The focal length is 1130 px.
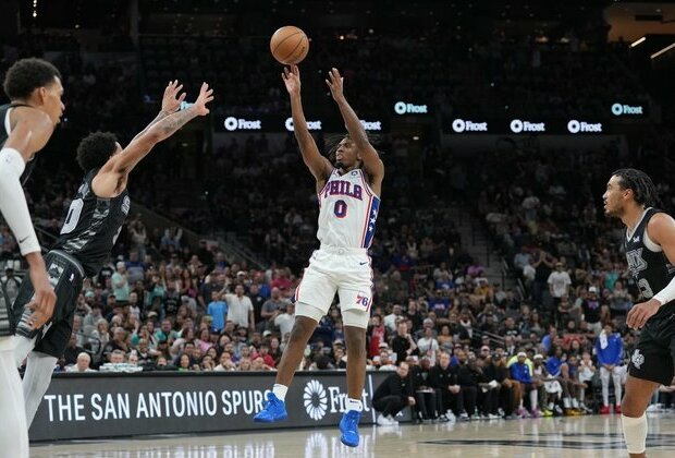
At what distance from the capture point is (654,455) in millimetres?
10500

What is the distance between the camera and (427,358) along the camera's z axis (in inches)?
784

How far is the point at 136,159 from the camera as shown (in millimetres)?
6914

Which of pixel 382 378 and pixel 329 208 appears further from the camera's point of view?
pixel 382 378

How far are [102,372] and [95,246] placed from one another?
814 centimetres

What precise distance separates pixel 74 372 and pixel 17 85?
9734mm

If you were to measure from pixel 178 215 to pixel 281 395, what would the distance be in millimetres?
20982

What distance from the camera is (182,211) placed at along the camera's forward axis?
29750 millimetres

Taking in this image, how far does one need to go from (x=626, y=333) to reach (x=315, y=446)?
1425 cm

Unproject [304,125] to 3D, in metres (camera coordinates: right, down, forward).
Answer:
(-0.25, -0.79, 8.62)

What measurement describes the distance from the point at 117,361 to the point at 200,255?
334 inches

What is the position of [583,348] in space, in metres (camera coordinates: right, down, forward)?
(5.20, 2.52, 23.89)

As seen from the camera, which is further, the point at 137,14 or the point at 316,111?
the point at 137,14

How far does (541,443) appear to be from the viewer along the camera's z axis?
493 inches

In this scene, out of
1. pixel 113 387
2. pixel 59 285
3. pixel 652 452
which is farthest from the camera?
pixel 113 387

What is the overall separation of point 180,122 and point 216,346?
11.6m

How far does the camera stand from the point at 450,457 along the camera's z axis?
10.6m

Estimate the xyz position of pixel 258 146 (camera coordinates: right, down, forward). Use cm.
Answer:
(-219, -228, 3128)

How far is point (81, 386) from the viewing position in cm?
1460

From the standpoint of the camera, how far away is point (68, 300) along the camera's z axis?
6859 mm

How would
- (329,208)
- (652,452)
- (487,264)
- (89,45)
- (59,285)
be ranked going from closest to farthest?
1. (59,285)
2. (329,208)
3. (652,452)
4. (487,264)
5. (89,45)

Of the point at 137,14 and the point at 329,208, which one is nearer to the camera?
the point at 329,208

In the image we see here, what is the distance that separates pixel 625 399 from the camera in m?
8.12
